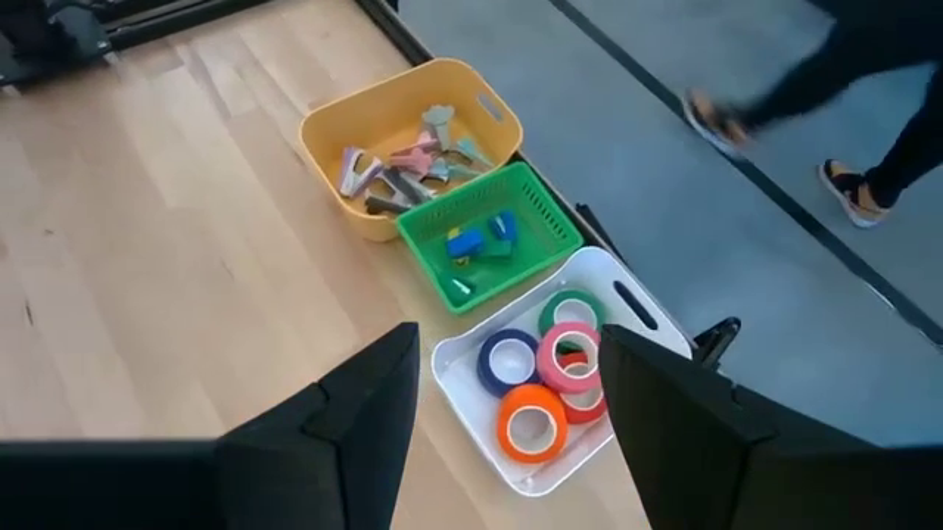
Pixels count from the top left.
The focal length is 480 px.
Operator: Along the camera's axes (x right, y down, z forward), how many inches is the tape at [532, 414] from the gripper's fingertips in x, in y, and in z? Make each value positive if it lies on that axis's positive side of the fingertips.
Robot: (1.7, 4.4, 11.9)
